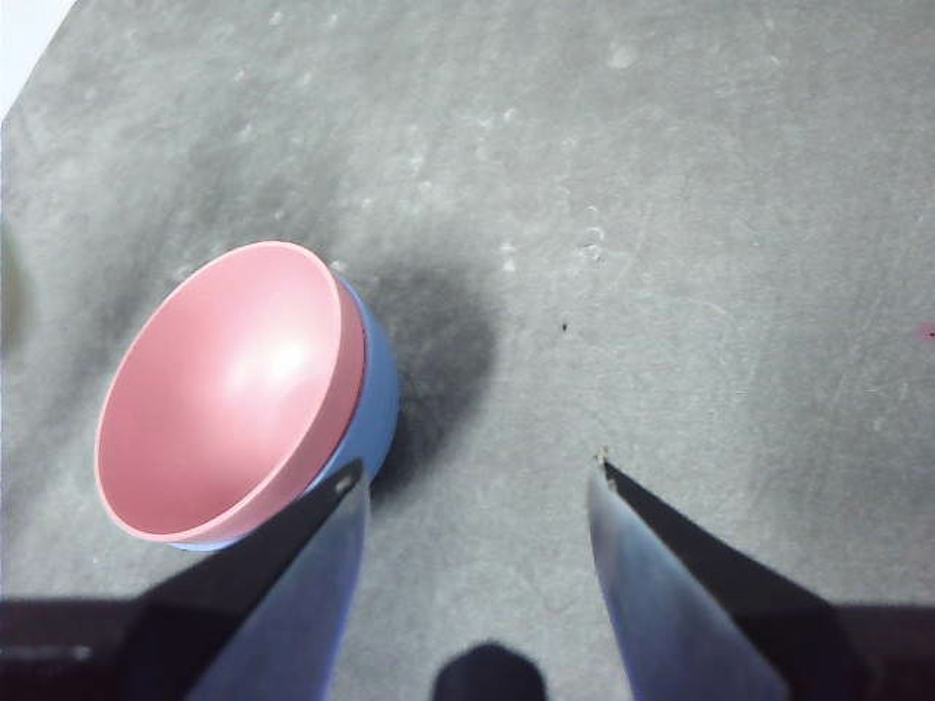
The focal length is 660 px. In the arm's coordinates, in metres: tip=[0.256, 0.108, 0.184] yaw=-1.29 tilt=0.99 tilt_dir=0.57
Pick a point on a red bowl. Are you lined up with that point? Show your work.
Red bowl: at (228, 393)
Spot straight below the gripper: (643, 622)
Gap right in the image ~ -0.207 m
Gap up in the image ~ 0.125 m
Image right, in the arm's axes = (cos(yaw), sin(yaw)) = (cos(-1.29), sin(-1.29)) = (0.277, -0.961)
Image up, in the arm's axes = (-sin(yaw), cos(yaw)) = (0.961, 0.277)
Move = gap right * image right + gap up * image up = -0.207 * (0.277, -0.961) + 0.125 * (0.961, 0.277) = (0.063, 0.234) m
New position = tip + move = (0.256, 0.108) + (0.063, 0.234) = (0.319, 0.342) m
Length of the move = sqrt(0.063**2 + 0.234**2) = 0.242 m
Lined up (within 0.02 m)? 0.242 >= 0.02, so no
